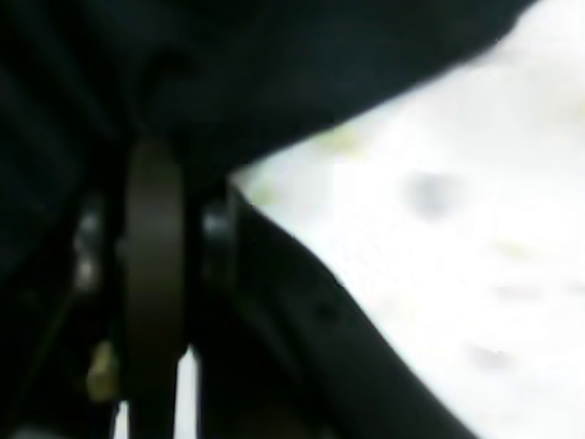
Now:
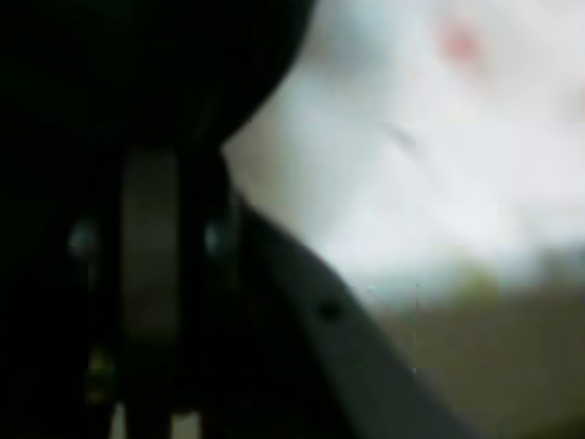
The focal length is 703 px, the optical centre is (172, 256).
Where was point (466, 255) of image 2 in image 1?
out of view
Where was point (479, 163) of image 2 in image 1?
out of view
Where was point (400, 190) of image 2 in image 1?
out of view
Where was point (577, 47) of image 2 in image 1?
out of view
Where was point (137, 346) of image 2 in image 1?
on the gripper
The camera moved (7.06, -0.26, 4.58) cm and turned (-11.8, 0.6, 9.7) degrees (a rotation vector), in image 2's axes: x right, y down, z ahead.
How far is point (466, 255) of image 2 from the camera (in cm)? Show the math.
In image 1: out of view, so can't triangulate
Estimated depth: about 14.8 cm
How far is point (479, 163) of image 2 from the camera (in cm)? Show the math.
In image 1: out of view, so can't triangulate
Estimated depth: about 13.7 cm
